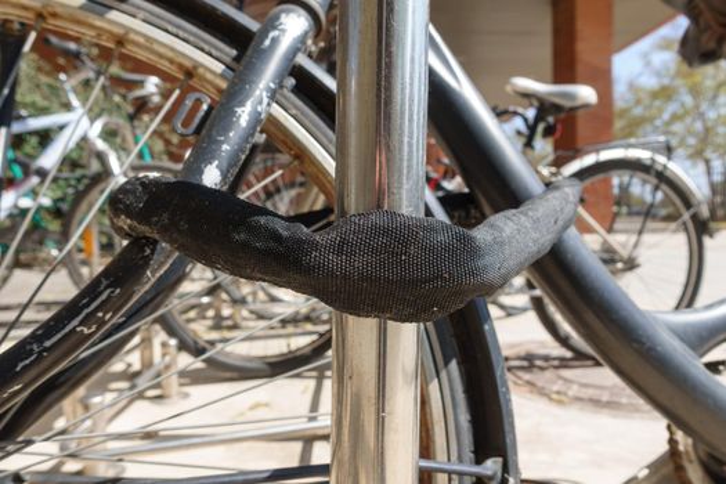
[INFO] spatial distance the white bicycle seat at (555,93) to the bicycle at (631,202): 0.6 m.
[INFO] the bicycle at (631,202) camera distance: 3.0 m.
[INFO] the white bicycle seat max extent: 0.3 m.
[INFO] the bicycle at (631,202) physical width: 0.7 m.
